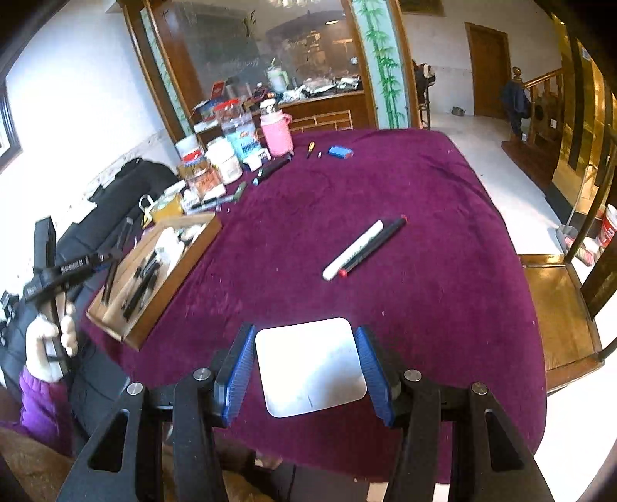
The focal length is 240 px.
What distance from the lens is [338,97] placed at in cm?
106.1

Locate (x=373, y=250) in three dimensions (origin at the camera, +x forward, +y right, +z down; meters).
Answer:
(0.318, 0.095, -0.021)

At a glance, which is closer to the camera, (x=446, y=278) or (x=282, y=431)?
(x=282, y=431)

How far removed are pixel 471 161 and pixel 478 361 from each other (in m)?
2.571

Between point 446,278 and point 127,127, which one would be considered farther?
point 127,127

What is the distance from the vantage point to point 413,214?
0.357 m

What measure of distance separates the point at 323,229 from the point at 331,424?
28.4 centimetres

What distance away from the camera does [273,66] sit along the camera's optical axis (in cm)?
111.2

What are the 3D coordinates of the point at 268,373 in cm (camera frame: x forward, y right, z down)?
(10.8, -1.8, 5.3)

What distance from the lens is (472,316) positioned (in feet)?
0.700

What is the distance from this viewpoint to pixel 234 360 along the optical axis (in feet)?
0.270

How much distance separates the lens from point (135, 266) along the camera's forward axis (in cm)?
44.8

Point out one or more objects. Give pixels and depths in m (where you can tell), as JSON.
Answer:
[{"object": "box", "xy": [201, 239], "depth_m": 0.405}, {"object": "wooden chair", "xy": [559, 309]}, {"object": "flat white square block", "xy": [312, 371], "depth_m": 0.108}, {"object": "white marker", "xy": [353, 251], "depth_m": 0.319}]

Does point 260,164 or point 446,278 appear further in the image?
point 260,164

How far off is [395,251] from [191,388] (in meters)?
0.303

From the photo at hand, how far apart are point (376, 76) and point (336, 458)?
159.0 centimetres

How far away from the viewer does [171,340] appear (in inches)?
11.58

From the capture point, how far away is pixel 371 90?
1.000 m
